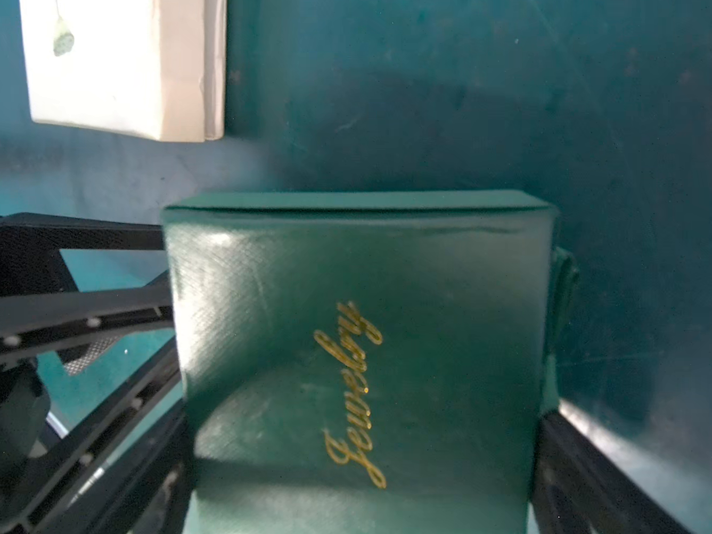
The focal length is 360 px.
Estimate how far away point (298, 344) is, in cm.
7.8
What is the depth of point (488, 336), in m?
0.075
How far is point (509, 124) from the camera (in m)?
0.106
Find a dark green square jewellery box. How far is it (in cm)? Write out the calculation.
Pixel: (360, 310)
Opposite edges: (184, 375), (545, 371)
Apparent size = sqrt((545 - 184)^2 + (375 - 371)^2) = 361 px
Actual size ≈ 7.9 cm
Depth = focal length * actual size / apparent size = 360 * 7.9 / 361 = 7.9 cm
